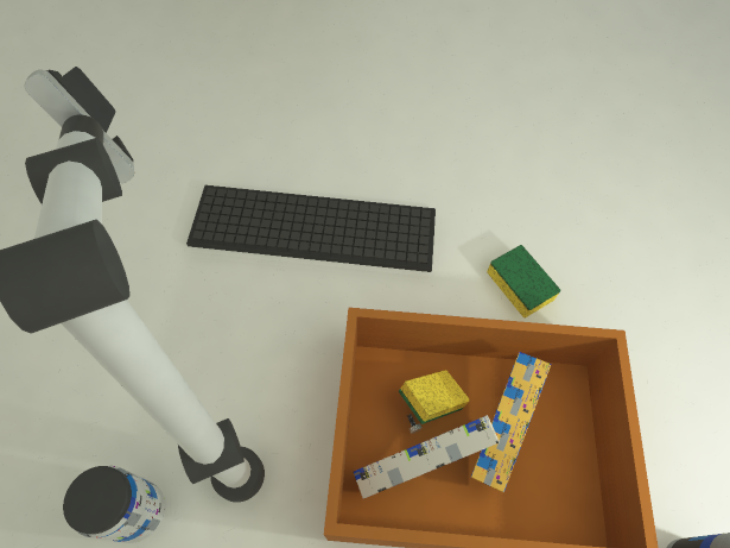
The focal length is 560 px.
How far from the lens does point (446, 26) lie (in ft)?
4.22

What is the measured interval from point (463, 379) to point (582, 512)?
0.25 meters

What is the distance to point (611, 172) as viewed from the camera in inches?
42.87

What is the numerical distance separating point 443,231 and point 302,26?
2.055 ft

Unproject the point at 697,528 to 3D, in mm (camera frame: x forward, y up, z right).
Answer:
(785, -359, 470)

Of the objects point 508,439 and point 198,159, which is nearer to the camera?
point 508,439

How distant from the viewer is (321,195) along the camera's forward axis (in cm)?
105.1

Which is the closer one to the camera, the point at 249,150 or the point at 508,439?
the point at 508,439

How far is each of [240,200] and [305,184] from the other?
5.01 inches

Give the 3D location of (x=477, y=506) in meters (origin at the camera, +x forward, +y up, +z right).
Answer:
(0.791, -0.331, 0.160)

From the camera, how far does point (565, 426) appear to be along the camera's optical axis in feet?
2.78

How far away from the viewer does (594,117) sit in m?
1.16

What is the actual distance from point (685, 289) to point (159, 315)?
2.965 feet

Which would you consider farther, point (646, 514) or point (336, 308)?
point (336, 308)

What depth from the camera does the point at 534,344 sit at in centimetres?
83.5

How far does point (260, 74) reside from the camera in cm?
120.3

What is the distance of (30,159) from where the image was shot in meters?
0.47
